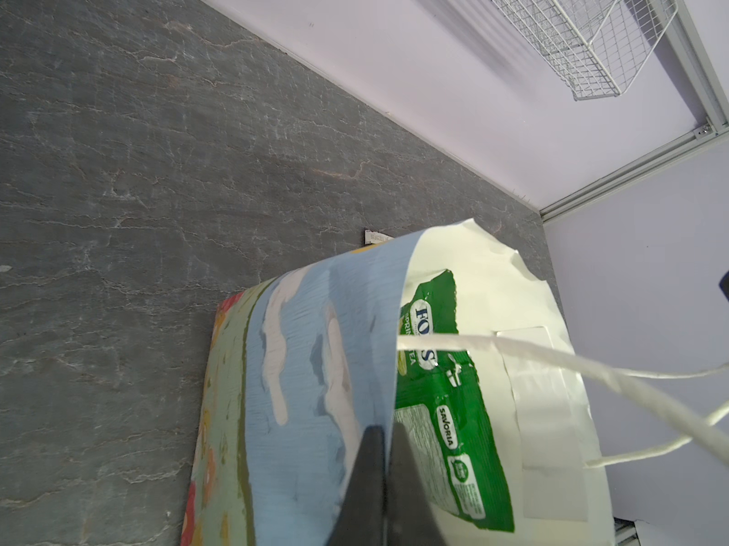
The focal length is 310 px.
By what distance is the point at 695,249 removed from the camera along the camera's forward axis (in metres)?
0.626

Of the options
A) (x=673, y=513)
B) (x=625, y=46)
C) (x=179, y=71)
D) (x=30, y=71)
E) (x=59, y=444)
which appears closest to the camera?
(x=59, y=444)

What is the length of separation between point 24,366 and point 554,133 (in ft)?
2.871

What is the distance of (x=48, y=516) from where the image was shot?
0.749 ft

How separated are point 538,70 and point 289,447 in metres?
0.687

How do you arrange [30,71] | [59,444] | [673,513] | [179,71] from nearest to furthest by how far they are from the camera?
[59,444] < [30,71] < [179,71] < [673,513]

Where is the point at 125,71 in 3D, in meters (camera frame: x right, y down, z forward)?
(-0.267, -0.211, 0.354)

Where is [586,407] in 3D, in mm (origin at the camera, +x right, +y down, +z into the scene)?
(144, 82, 194)

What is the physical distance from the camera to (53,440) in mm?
241

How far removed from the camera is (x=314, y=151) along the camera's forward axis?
1.536 feet

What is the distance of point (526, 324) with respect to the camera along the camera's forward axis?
0.220 meters

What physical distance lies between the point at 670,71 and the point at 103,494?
0.960 meters

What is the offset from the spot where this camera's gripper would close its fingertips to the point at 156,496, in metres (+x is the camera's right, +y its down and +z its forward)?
(-0.172, 0.120, 0.165)

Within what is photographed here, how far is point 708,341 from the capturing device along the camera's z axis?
1.929ft

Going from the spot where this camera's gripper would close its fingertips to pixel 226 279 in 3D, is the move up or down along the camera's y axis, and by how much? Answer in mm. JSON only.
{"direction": "up", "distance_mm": 44}

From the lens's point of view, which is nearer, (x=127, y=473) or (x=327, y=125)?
(x=127, y=473)

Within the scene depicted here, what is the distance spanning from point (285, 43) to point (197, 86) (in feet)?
0.622

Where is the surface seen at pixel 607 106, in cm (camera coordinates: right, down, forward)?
(49.9, -32.1, 60.4)

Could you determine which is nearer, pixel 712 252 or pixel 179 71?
pixel 179 71

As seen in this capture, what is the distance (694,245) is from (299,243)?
2.715ft

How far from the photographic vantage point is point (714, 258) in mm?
602

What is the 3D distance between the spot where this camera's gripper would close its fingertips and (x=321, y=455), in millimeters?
20

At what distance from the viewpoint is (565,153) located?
0.712 meters

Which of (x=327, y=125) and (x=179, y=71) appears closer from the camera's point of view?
(x=179, y=71)

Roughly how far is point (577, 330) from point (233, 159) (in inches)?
33.70

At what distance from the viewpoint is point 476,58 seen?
0.529 metres

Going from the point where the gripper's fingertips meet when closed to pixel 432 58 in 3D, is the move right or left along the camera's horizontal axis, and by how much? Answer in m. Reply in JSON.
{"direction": "right", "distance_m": 0.117}
